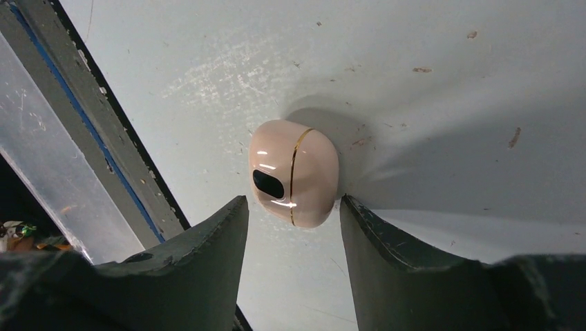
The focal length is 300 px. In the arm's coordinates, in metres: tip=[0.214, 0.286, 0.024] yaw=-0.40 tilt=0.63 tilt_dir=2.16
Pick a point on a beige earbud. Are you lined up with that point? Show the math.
Beige earbud: at (294, 165)
Going straight down, the gripper lands at: (294, 200)
Error right in the picture ≈ 0.005 m
Error up in the picture ≈ 0.027 m
Picture right, in the arm's axes = (cos(yaw), sin(yaw)) = (cos(-0.40), sin(-0.40)) = (0.921, -0.389)
Picture up, in the arm's axes = (-sin(yaw), cos(yaw)) = (0.389, 0.921)
Move = error right × picture right + error up × picture up = 0.005 × (0.921, -0.389) + 0.027 × (0.389, 0.921) = (0.015, 0.023) m
New position = tip + move = (0.214, 0.286) + (0.015, 0.023) = (0.229, 0.309) m
Distance to move = √(0.015² + 0.023²) = 0.027 m
Lined up (within 0.02 m)? 0.027 ≥ 0.02, so no
